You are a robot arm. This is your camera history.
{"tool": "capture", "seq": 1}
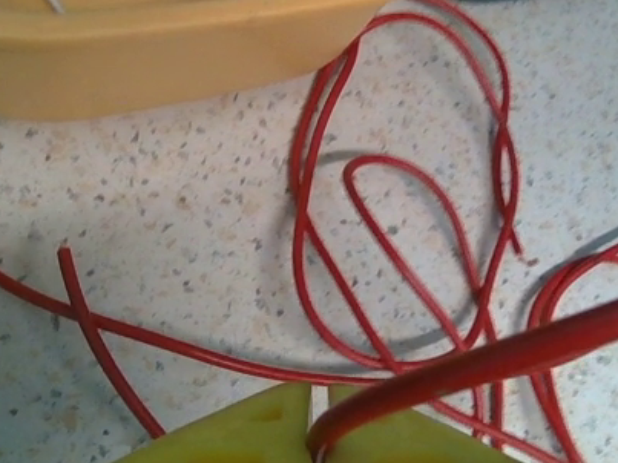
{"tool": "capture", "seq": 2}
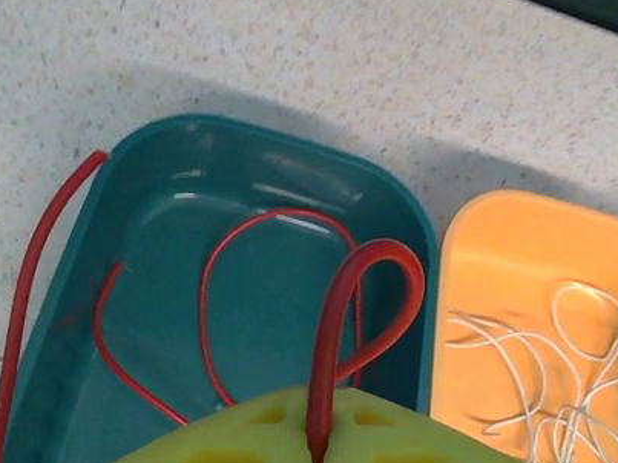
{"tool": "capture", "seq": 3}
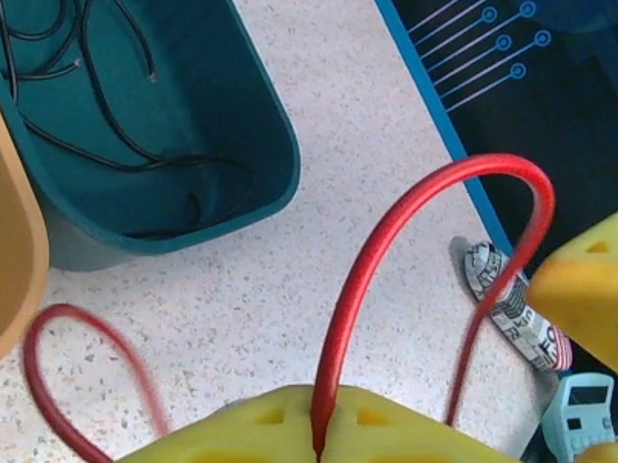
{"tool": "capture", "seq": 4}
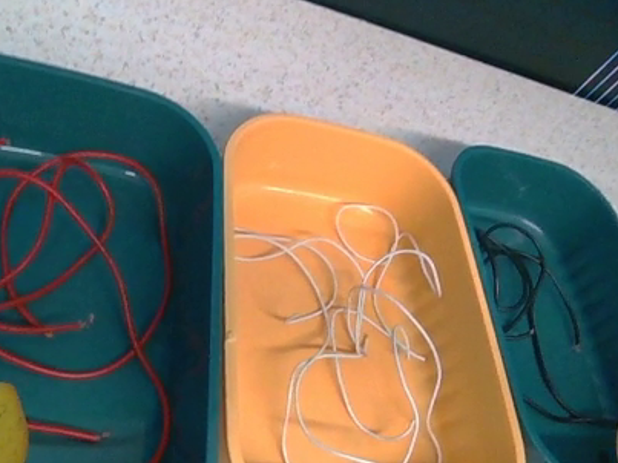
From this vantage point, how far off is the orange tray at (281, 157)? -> 392 mm
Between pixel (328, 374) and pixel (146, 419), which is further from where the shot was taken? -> pixel (328, 374)
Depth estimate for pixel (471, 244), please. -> 381 mm
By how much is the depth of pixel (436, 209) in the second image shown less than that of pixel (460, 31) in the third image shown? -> 315 mm
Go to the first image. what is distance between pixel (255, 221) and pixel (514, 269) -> 92 mm
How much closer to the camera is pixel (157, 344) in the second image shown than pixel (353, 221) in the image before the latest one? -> 172 mm
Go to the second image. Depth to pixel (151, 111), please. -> 353 mm
